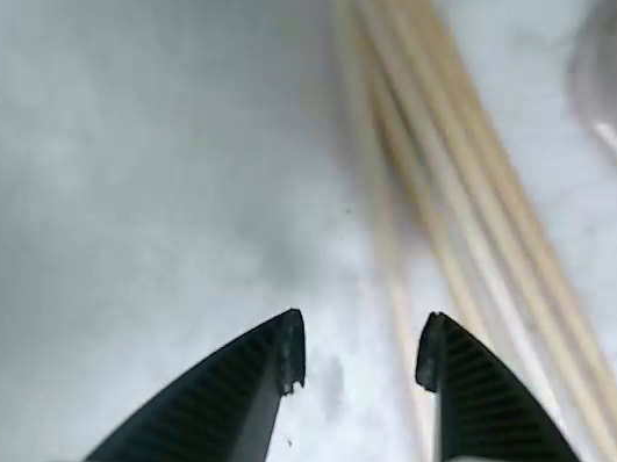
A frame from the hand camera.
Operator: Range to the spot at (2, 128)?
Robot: approx. 5.4 inches
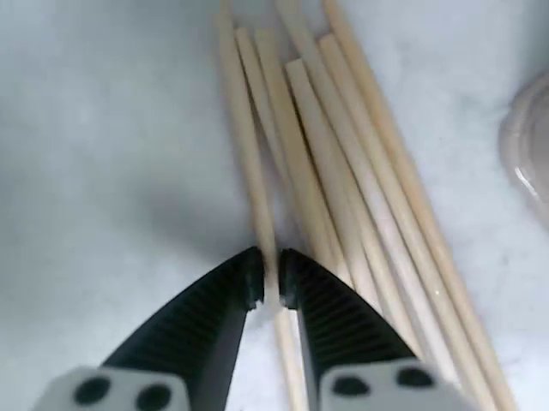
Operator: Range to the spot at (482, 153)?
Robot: approx. 5.2 inches
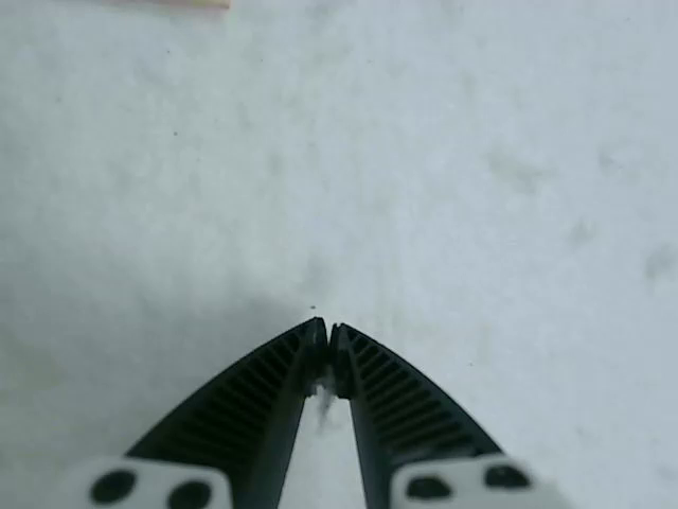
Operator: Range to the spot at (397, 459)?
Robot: approx. 3.3 inches
